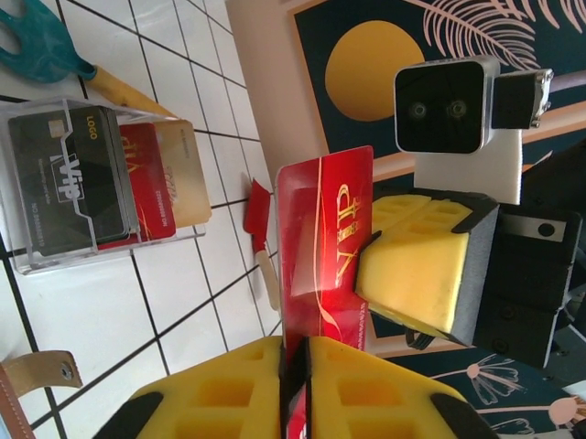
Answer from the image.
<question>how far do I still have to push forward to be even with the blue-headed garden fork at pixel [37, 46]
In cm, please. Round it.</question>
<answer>approximately 22 centimeters</answer>
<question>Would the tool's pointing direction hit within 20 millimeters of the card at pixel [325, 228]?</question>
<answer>no</answer>
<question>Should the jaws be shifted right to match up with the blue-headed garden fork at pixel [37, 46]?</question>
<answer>no</answer>
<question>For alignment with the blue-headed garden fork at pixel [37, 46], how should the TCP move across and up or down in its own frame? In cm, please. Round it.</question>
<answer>left: 19 centimeters, up: 7 centimeters</answer>
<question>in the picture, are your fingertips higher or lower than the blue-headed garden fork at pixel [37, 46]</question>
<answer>lower</answer>
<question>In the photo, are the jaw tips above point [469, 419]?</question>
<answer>yes</answer>
